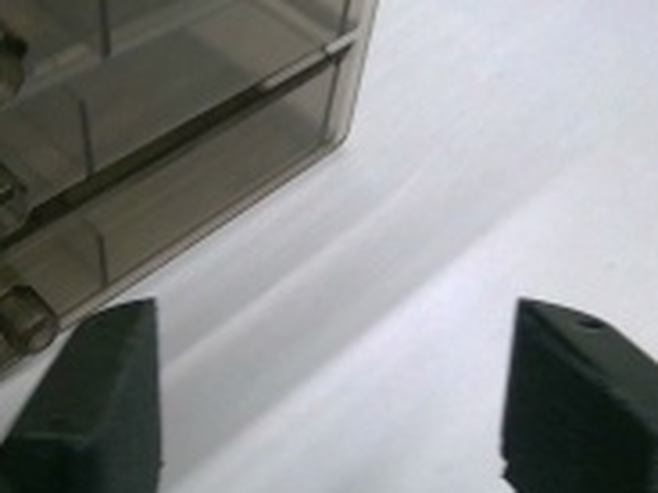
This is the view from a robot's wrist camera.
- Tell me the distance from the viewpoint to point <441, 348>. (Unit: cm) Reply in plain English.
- The camera is 18.6 cm from point <441, 348>.
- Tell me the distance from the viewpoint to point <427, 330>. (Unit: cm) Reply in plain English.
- The camera is 18.8 cm from point <427, 330>.
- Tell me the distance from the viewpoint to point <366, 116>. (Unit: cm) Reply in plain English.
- The camera is 23.3 cm from point <366, 116>.
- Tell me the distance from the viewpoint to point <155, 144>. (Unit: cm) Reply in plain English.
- The camera is 15.6 cm from point <155, 144>.
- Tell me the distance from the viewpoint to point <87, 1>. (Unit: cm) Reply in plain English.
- The camera is 11.9 cm from point <87, 1>.
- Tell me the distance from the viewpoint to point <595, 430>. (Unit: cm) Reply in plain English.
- The camera is 8.0 cm from point <595, 430>.
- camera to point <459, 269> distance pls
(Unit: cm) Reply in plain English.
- It's 20.2 cm away.
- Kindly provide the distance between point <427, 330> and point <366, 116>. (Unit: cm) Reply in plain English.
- I get 7.5 cm.
